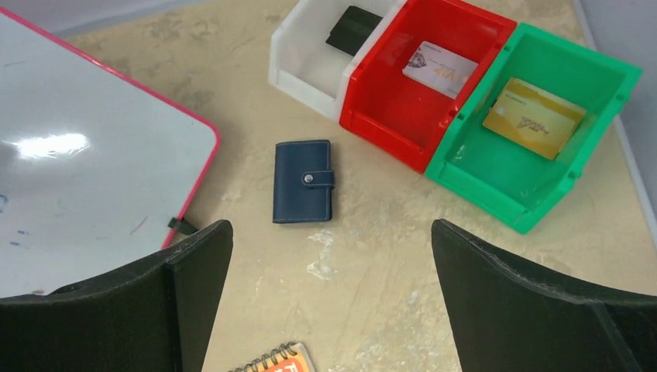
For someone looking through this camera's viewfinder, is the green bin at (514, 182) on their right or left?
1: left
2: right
2
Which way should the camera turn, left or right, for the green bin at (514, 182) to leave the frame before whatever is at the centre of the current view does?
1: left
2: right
1
